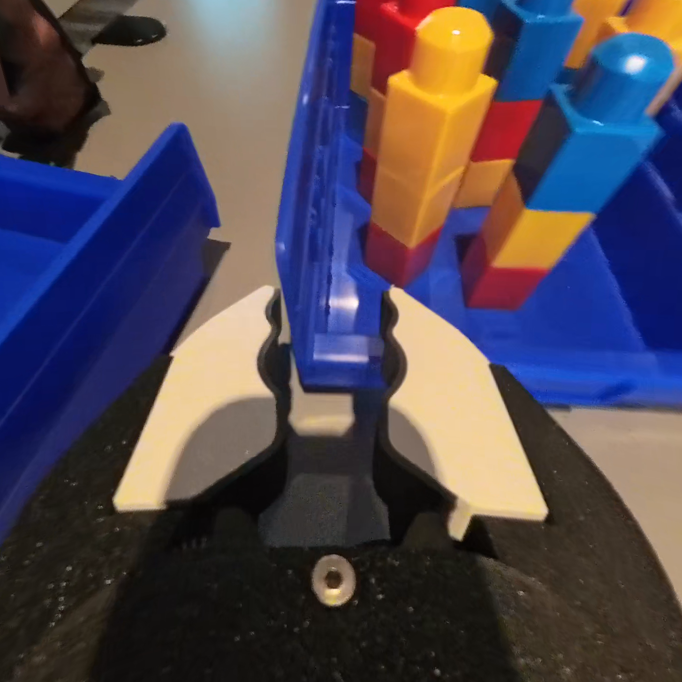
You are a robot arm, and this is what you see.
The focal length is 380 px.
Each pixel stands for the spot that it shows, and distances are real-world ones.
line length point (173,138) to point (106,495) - 14.3 cm.
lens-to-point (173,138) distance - 14.9 cm.
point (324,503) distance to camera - 17.9 cm.
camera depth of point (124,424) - 7.4 cm.
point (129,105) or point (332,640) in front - Point (332,640).
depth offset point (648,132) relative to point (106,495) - 6.9 cm.
